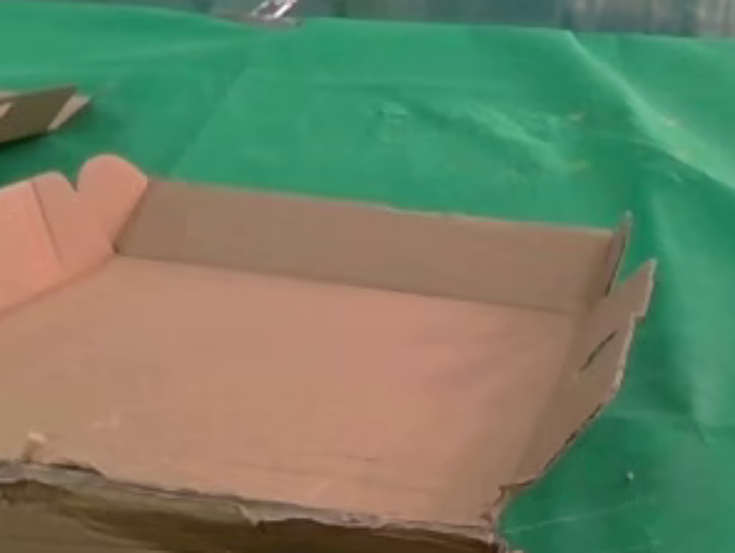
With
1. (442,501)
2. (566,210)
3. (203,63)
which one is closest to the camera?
(442,501)

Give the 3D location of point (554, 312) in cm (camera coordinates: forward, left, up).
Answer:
(39.9, -7.7, -1.5)

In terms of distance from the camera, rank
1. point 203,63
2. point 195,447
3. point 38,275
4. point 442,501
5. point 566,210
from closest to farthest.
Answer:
1. point 442,501
2. point 195,447
3. point 38,275
4. point 566,210
5. point 203,63

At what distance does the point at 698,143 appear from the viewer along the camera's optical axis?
0.53m

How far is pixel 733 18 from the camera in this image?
8.543 ft

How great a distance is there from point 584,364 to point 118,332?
0.18 m

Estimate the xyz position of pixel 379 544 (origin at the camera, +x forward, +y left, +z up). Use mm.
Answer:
(264, -4, -71)

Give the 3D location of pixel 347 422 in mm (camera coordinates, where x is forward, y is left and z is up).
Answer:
(322, 6, -47)

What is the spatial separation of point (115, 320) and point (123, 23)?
1.335 feet

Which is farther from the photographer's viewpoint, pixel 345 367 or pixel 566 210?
pixel 566 210

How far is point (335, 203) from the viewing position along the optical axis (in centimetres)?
46.3

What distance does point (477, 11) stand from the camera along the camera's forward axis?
2.83 metres

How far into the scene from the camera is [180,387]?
13.73 inches

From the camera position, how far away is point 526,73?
633 mm

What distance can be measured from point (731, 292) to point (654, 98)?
0.703 ft

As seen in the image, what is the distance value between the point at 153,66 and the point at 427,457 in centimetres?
45.1

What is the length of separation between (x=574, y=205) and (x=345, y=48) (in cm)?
26.4

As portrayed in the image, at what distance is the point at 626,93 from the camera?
59.2 cm

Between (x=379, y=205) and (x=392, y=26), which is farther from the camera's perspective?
(x=392, y=26)

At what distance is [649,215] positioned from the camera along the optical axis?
468 mm

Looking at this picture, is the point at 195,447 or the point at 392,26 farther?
the point at 392,26

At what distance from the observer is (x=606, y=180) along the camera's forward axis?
1.649 feet

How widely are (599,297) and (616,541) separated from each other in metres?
0.12
